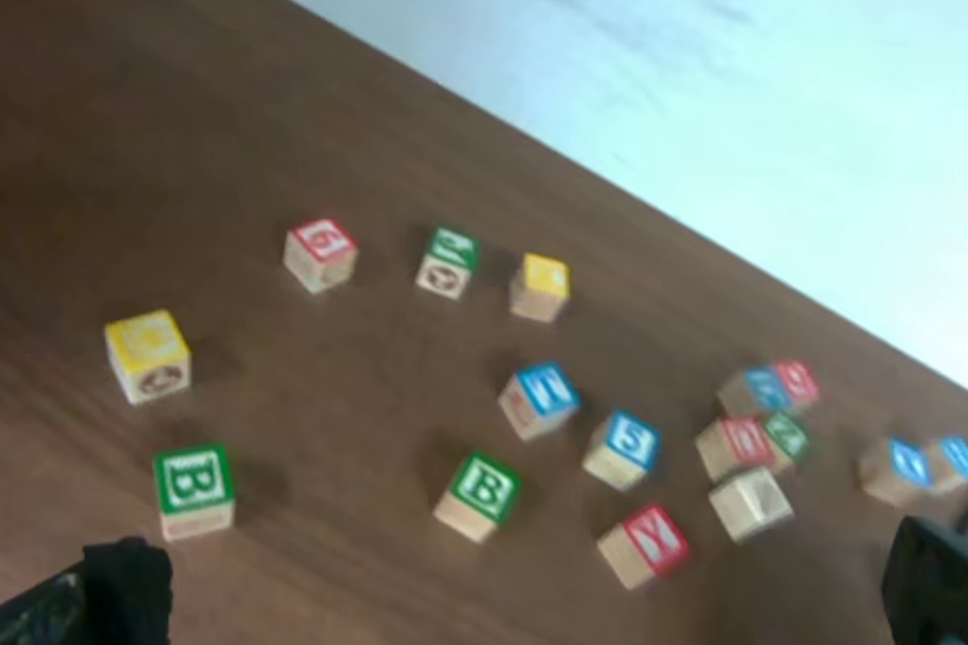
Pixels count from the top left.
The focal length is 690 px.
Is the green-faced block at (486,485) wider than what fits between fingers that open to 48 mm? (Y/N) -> N
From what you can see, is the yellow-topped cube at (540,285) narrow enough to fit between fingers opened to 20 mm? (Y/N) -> N
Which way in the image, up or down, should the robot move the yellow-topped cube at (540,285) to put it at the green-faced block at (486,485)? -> Down
